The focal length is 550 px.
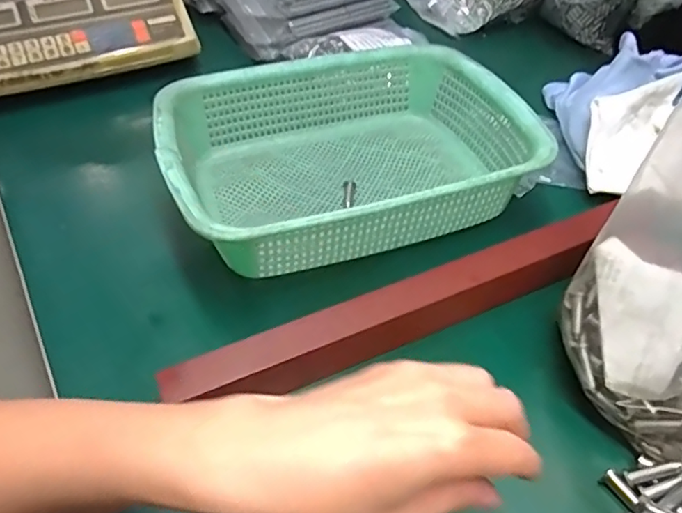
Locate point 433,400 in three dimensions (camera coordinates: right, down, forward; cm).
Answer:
(3.7, 5.7, 21.9)

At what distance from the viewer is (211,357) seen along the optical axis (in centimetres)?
34.1

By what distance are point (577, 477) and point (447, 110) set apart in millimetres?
352

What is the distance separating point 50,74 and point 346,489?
56.1cm

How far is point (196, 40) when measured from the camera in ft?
2.10

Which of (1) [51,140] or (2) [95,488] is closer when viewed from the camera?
(2) [95,488]

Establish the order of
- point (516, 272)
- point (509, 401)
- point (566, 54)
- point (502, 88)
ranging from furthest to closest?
point (566, 54)
point (502, 88)
point (516, 272)
point (509, 401)

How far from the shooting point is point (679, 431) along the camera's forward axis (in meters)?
0.31

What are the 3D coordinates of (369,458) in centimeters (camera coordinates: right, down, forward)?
(1.1, 7.5, 20.5)

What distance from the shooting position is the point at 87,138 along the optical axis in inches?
24.35

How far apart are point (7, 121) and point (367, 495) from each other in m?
0.58

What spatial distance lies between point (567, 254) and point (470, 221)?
83 mm

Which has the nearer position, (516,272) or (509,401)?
(509,401)

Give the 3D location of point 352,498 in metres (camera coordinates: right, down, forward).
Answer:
(0.004, 0.090, 0.206)

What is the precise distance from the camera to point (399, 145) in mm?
540

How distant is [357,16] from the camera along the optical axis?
0.69 m

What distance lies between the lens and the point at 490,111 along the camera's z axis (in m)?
0.50

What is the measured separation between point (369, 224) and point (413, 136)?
0.18 m

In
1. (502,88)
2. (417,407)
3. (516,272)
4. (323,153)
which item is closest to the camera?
(417,407)

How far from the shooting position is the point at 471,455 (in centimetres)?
20.7

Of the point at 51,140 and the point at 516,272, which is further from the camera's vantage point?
the point at 51,140

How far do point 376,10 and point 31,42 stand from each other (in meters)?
0.39

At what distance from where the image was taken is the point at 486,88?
0.50m
